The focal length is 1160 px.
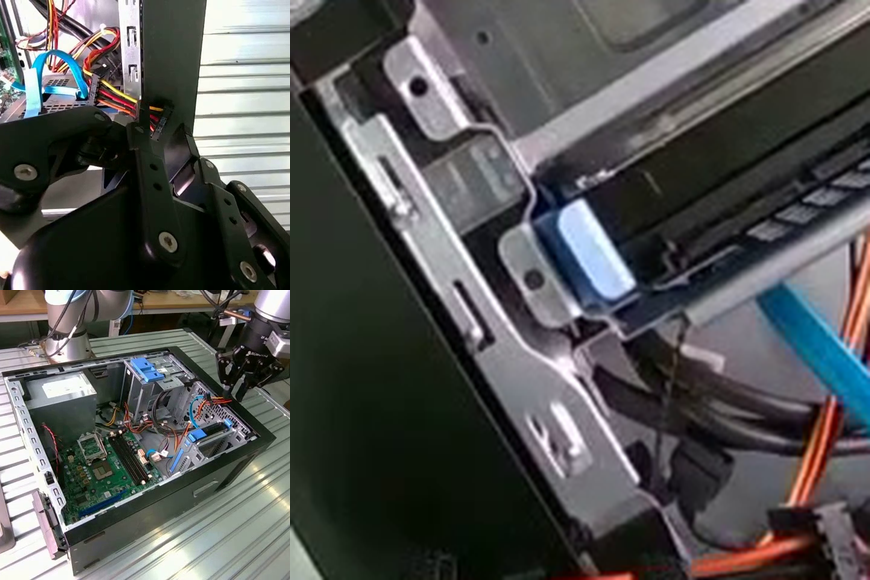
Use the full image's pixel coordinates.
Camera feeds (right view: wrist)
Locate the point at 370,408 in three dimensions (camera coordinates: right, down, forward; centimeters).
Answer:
(-3.2, 1.8, 17.4)

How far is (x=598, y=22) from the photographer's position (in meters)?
0.34

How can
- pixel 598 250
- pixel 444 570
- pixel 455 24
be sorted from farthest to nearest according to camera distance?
pixel 455 24 > pixel 598 250 > pixel 444 570

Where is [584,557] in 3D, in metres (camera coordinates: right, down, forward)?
(0.000, 0.040, 0.180)

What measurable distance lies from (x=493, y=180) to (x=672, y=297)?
3.7 cm

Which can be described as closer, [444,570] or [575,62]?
[444,570]

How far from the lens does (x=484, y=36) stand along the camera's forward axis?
334 mm

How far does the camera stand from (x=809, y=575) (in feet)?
0.59

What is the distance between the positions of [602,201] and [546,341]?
0.98 inches

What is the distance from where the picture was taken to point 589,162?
0.647 feet

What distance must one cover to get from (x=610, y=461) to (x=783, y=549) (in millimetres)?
28

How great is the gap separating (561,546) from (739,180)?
64mm

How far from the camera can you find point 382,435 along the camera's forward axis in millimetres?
175

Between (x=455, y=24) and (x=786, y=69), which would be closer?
(x=786, y=69)

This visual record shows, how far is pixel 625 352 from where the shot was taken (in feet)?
0.93

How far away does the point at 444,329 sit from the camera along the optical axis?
179 millimetres

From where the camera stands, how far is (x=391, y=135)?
17.4 centimetres

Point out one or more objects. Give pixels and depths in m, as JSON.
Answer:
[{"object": "disk", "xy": [813, 154], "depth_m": 0.192}]
